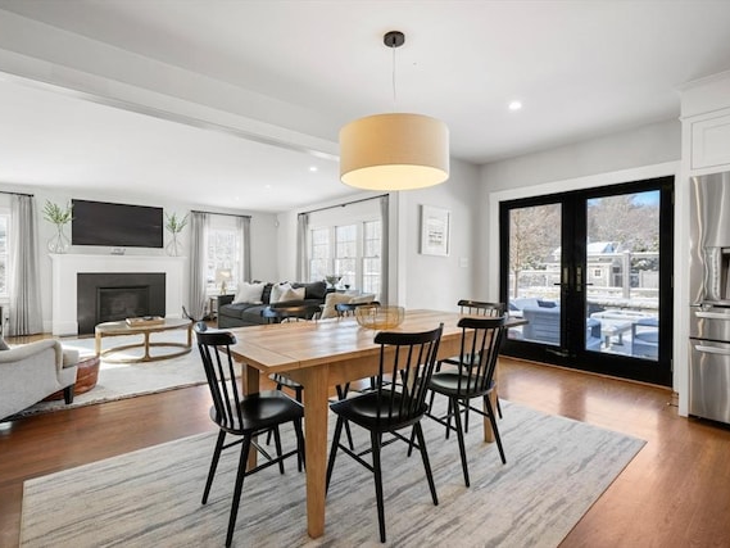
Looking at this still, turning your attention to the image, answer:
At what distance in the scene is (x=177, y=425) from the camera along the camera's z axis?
2908 mm

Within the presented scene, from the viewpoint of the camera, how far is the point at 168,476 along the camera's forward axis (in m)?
2.18

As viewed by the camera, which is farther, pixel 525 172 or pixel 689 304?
pixel 525 172

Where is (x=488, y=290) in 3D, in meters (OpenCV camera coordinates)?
(1.67, 0.22, 5.22)

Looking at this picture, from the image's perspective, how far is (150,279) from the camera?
7.75 metres

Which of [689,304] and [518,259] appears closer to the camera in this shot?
[689,304]

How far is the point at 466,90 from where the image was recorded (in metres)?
3.15

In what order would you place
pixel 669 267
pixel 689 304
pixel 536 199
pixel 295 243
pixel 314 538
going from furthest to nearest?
pixel 295 243 > pixel 536 199 > pixel 669 267 > pixel 689 304 > pixel 314 538

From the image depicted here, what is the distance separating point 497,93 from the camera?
3.19 meters

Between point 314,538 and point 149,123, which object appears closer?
point 314,538

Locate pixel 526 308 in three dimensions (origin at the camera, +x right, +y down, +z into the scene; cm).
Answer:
(206, 44, 491)

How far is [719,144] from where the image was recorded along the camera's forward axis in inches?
114

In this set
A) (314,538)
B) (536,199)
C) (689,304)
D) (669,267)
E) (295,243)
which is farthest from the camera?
(295,243)

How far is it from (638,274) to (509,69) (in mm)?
2606

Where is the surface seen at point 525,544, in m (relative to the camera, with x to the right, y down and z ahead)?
(0.68, 1.15, 1.64)

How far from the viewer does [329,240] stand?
8172mm

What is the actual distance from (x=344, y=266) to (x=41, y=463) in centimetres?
586

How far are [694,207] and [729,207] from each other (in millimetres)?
206

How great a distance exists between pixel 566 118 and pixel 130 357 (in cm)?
554

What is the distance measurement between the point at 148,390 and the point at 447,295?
3468mm

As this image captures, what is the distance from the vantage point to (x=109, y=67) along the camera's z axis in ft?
8.46

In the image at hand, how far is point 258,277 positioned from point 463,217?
19.2ft

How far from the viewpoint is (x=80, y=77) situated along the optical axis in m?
2.46
